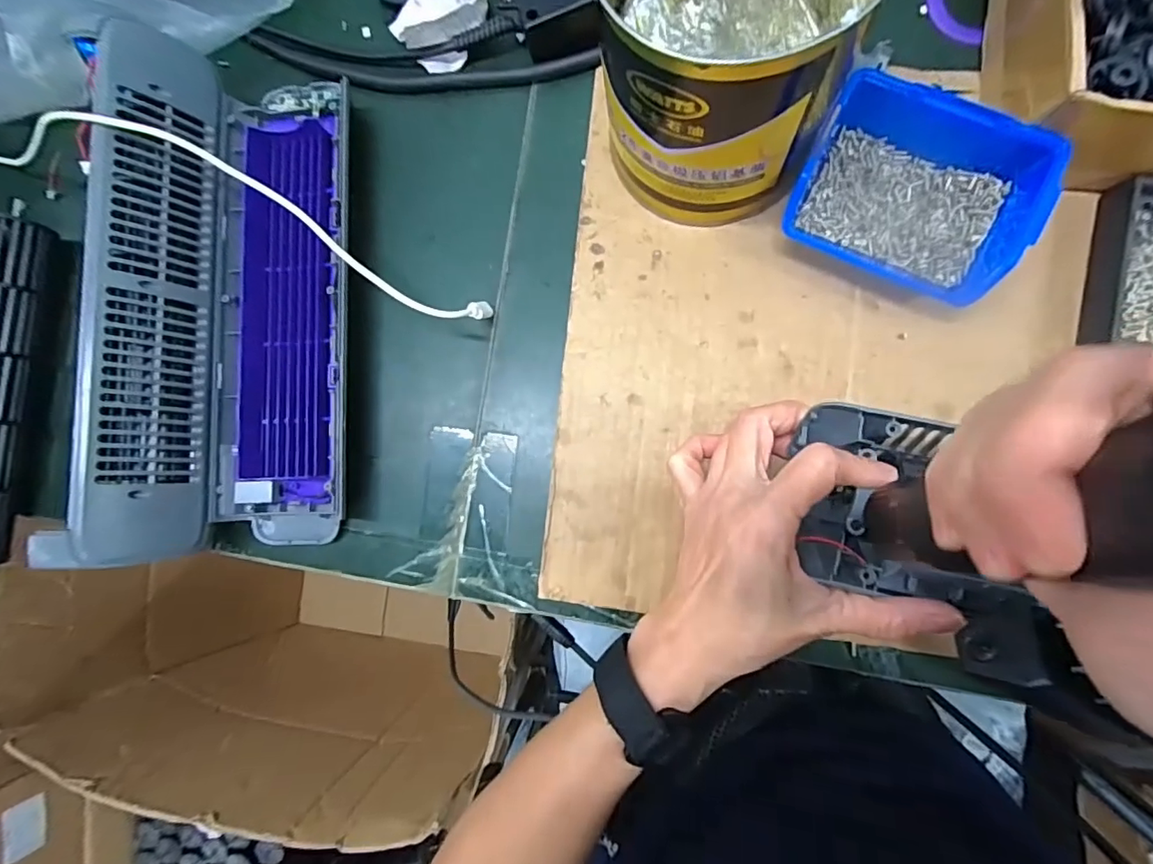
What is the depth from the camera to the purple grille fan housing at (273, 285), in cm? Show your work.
Edge pixels: (285, 85), (279, 546)
Real size across the line of sight: about 28.8 cm
Size in pixels = sqrt((285 - 279)^2 + (546 - 85)^2) = 461 px
Focal length: about 540 px
Distance from the camera = focal length * real size / size in pixels = 540 * 28.8 / 461 = 33.7 cm
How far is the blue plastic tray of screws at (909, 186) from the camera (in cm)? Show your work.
Edge pixels: (818, 139), (1041, 237)
Real size across the line of sight: about 12.8 cm
Size in pixels = sqrt((1041 - 818)^2 + (237 - 139)^2) = 244 px
Distance from the camera = focal length * real size / size in pixels = 540 * 12.8 / 244 = 28.3 cm
